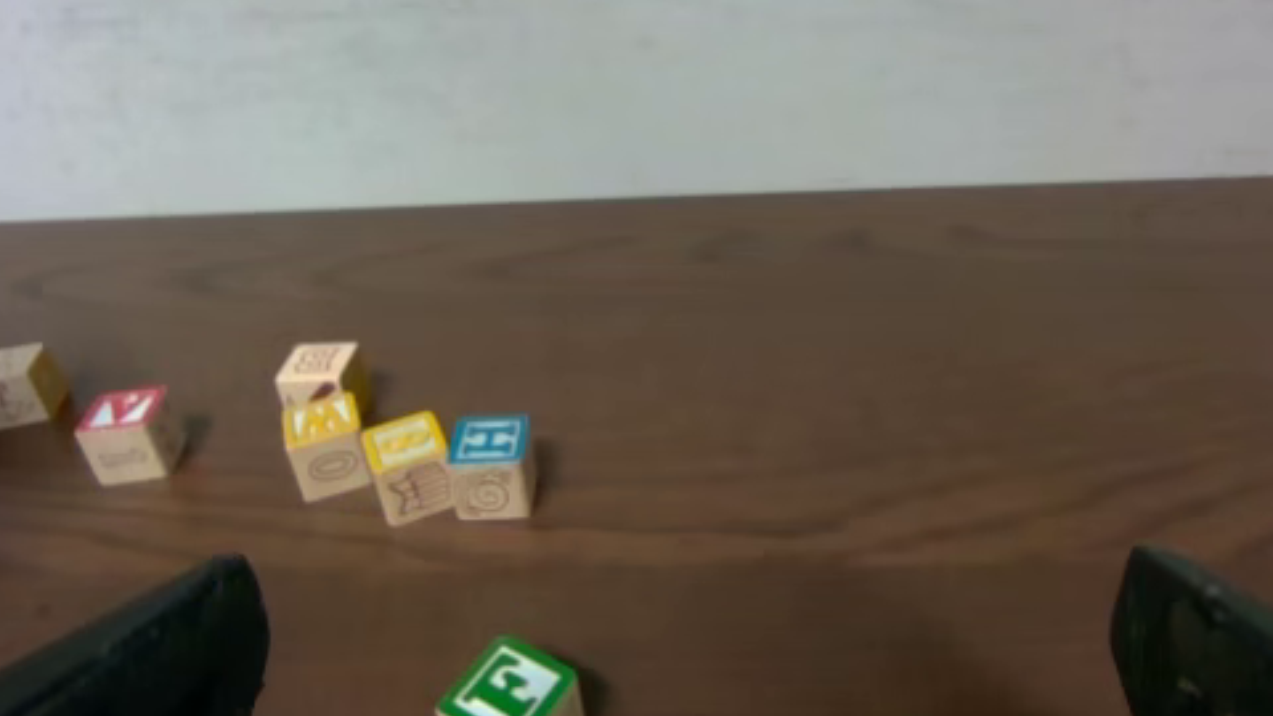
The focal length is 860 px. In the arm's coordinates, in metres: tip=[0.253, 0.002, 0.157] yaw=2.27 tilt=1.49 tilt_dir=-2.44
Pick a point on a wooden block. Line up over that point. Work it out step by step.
Wooden block: pixel (128, 430)
Where the gripper would land: below the image
Gap right in the image ≈ -0.242 m
Gap up in the image ≈ 0.227 m
Image right, in the arm's axes = (cos(yaw), sin(yaw)) = (cos(2.27), sin(2.27)) = (-0.644, 0.765)
Image up, in the arm's axes = (-sin(yaw), cos(yaw)) = (-0.765, -0.644)
Move = gap right · image right + gap up · image up = -0.242 · (-0.644, 0.765) + 0.227 · (-0.765, -0.644) = (-0.018, -0.331) m
New position = tip + move = (0.253, 0.002) + (-0.018, -0.331) = (0.235, -0.329) m
Length of the move = √((-0.018)² + (-0.331)²) = 0.331 m
Lined up already (within 0.02 m)? 0.331 ≥ 0.02, so no
